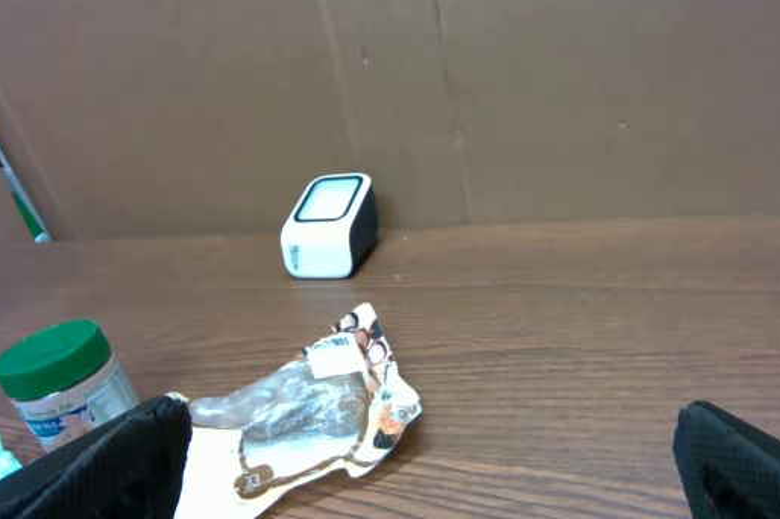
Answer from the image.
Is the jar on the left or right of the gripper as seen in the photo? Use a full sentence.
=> In the photo, the jar is found to the left of the gripper.
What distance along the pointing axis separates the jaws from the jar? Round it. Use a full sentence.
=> For the fingertips to be even with the jar, the arm must advance 8 inches.
